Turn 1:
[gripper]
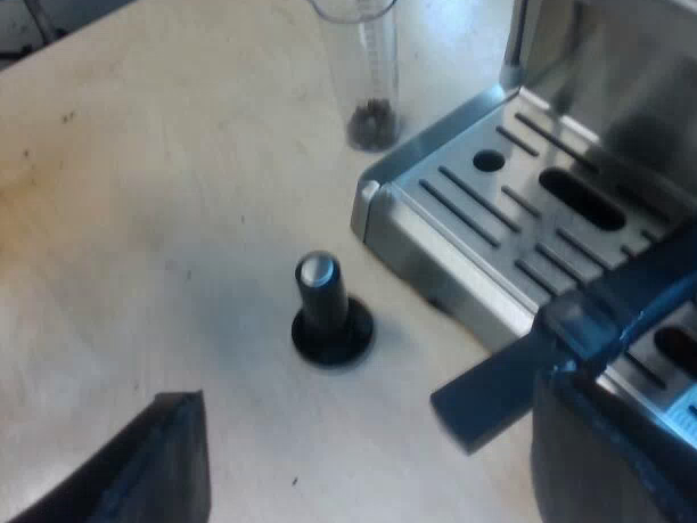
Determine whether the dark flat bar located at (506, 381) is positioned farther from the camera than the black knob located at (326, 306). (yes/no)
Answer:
No
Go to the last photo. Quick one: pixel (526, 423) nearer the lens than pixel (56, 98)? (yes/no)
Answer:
Yes
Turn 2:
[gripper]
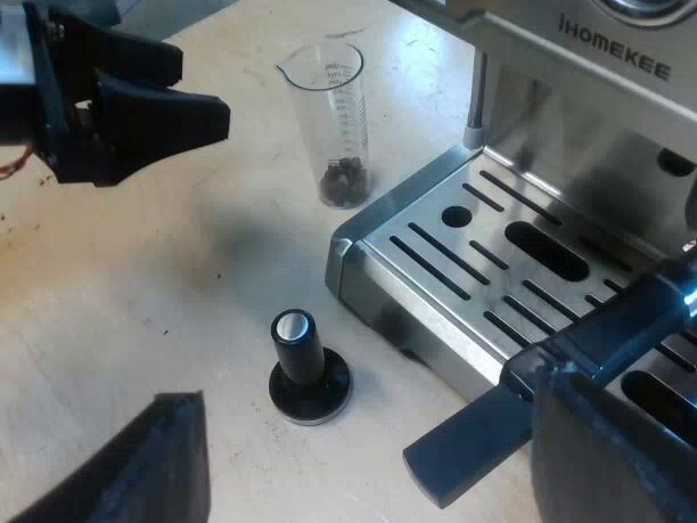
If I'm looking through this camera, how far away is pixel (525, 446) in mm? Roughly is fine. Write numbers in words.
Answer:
Three hundred ninety-three millimetres
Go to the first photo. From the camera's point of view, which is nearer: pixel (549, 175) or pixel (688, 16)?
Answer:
Pixel (688, 16)
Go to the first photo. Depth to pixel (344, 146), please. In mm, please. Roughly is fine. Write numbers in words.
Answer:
Five hundred twenty millimetres
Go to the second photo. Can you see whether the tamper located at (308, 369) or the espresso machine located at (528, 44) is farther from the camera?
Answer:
The tamper
